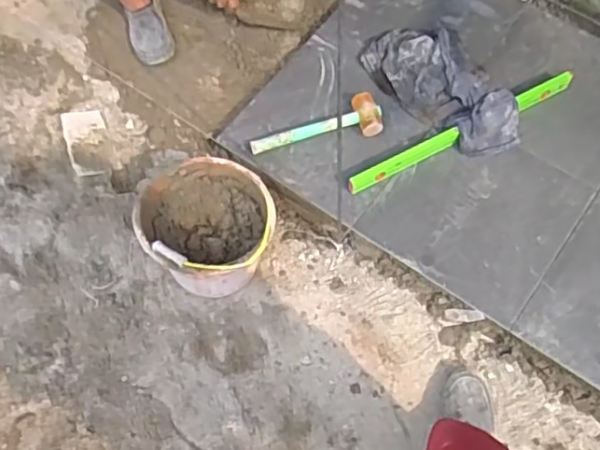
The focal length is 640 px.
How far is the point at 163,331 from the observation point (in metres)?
1.403

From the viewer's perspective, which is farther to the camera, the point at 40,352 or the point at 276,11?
the point at 276,11

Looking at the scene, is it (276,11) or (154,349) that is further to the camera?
(276,11)

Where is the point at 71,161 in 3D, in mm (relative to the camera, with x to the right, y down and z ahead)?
(-558, -155, 1597)

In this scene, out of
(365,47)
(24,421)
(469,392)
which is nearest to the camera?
(469,392)

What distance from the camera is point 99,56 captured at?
183.0 cm

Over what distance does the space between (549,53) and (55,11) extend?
4.663 ft

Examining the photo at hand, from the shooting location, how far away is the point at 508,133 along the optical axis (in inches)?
61.56

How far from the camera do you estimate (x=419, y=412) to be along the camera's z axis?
1331 mm

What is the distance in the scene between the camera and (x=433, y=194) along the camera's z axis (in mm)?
1509

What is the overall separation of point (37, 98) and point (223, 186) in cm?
67.8

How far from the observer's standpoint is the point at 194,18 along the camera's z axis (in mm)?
1874

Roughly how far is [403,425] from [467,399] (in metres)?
0.145

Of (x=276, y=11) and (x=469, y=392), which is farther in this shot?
(x=276, y=11)

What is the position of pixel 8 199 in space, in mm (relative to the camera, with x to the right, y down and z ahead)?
(-656, -57, 1476)

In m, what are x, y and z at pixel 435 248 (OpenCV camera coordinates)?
(0.305, 0.054, 1.432)

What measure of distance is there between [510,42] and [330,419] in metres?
1.101

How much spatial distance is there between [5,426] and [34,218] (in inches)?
18.18

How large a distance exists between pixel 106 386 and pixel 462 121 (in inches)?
39.93

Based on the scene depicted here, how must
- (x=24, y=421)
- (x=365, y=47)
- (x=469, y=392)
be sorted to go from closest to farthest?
1. (x=469, y=392)
2. (x=24, y=421)
3. (x=365, y=47)

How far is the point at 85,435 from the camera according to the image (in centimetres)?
135.1

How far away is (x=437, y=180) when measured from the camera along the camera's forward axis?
1524 millimetres

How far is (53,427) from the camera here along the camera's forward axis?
1401mm
